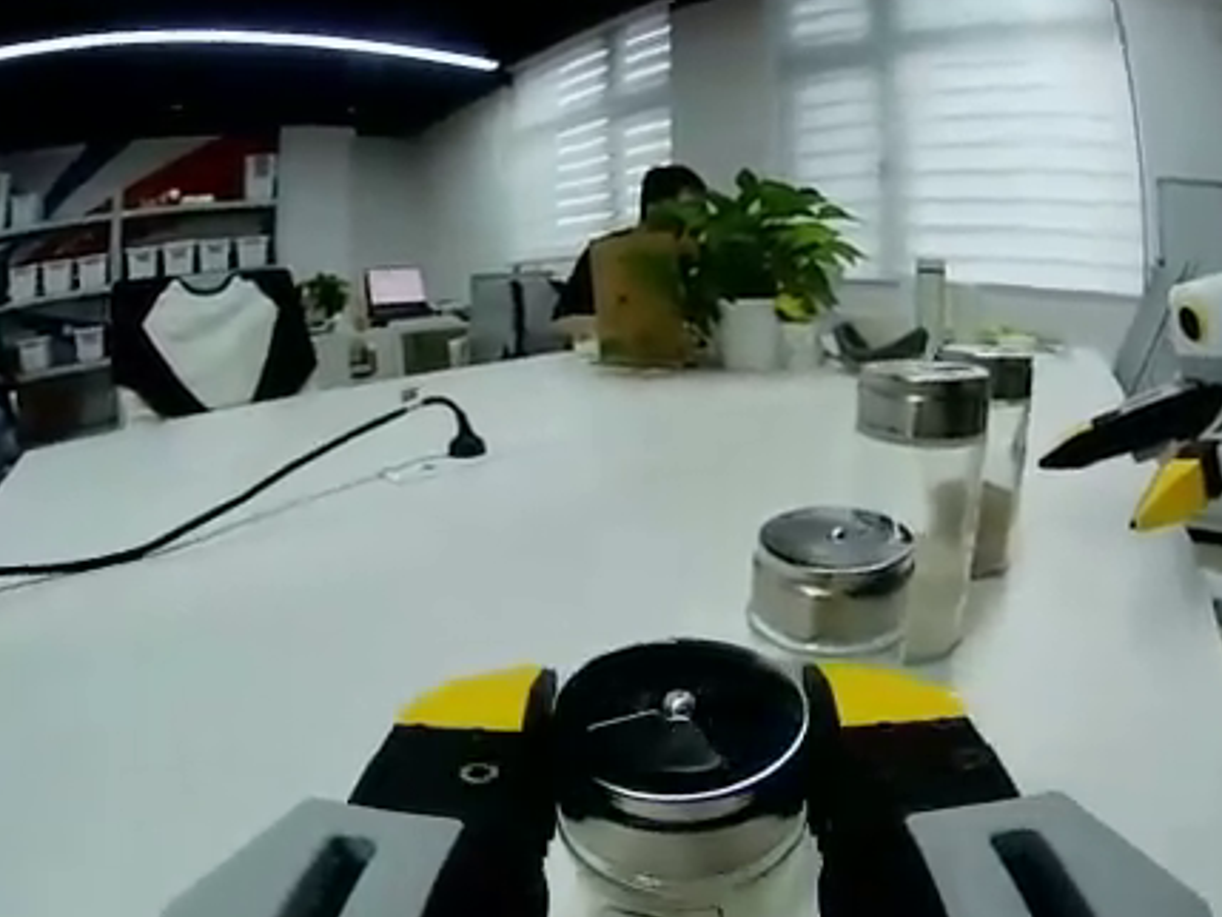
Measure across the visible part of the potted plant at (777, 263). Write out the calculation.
Real size: about 31.1 cm
Edges: (682, 293), (848, 242)
Apparent size = sqrt((848 - 682)^2 + (293 - 242)^2) = 174 px
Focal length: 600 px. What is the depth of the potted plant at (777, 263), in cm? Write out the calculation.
Distance = focal length * real size / apparent size = 600 * 31.1 / 174 = 107.2 cm
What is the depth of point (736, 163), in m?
2.819
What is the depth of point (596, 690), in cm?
9.0
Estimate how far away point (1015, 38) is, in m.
1.858
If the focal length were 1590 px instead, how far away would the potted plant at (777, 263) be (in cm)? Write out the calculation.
Distance = focal length * real size / apparent size = 1590 * 31.1 / 174 = 284.2 cm
